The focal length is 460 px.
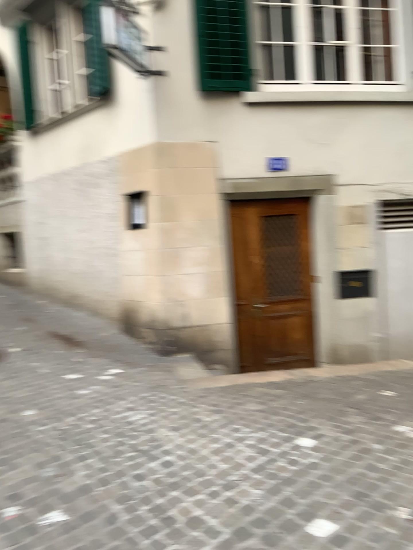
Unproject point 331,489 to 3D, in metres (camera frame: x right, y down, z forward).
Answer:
(0.62, 1.09, 2.27)

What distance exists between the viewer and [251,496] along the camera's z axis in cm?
226

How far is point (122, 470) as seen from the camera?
8.42ft

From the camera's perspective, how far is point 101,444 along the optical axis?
2.89m

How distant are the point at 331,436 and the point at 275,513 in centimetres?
88

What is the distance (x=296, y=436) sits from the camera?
2.88 m

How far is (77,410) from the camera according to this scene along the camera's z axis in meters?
3.44

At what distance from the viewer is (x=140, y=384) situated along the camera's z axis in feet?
13.2

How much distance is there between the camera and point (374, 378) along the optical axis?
407 centimetres

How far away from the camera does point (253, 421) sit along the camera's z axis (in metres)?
3.15

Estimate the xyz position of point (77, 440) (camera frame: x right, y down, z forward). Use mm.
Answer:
(-825, 1105, 2959)

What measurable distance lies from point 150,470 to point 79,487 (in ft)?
1.25

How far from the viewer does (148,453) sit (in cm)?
274

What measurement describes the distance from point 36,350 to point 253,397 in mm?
2590

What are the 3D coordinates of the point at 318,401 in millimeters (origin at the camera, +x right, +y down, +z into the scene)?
(857, 1010, 3494)
